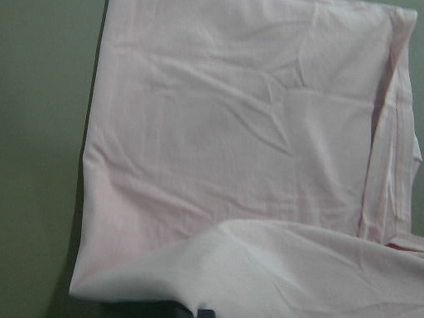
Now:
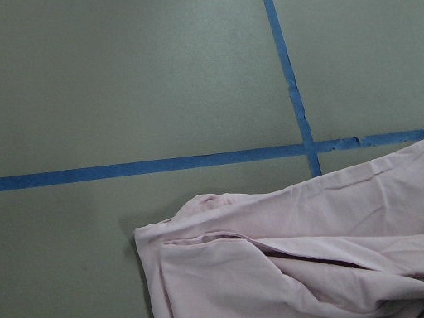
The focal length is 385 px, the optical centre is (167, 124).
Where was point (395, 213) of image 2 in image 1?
[318, 31]
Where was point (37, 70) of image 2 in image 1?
out of view
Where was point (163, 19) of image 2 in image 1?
out of view
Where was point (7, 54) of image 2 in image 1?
out of view
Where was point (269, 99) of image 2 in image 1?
out of view
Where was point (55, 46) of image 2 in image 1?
out of view
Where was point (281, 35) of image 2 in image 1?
out of view
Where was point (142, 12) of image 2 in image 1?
out of view
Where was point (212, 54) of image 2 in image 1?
out of view
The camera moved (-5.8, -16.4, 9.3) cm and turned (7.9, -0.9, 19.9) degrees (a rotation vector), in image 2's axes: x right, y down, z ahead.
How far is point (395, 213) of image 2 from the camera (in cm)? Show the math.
In image 1: (318, 31)
Lens distortion: small
Without the rotation = (318, 31) rotated by (-7.9, 0.9, -19.9) degrees = (289, 39)
Parallax in y = 39 - 213 = -174 px
Pixels from centre = 39 - 124 = -85 px
Depth = (focal length × move down - pixels from centre × move ahead) / parallax = (385 × (-16.4) - (-85) × 9.3) / (-174) = (-6314 - (-790.5)) / (-174) = -5523.5 / (-174) = 31.7 cm
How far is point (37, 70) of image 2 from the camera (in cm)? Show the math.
In image 1: out of view, so can't triangulate
Depth ≈ 30.3 cm
